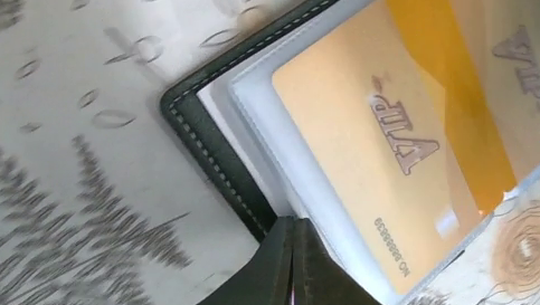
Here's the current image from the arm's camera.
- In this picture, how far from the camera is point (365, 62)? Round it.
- Depth: 14cm.
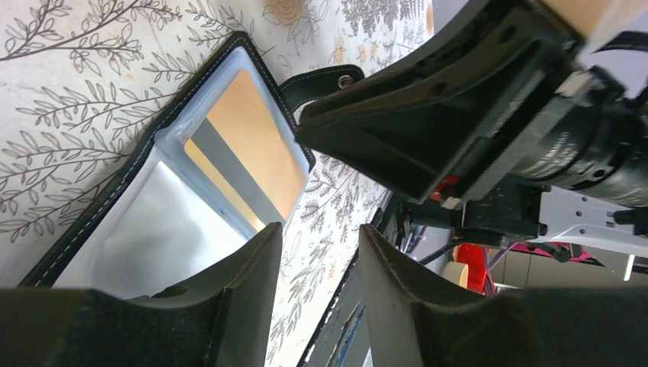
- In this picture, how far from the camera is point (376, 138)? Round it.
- Depth: 18cm.
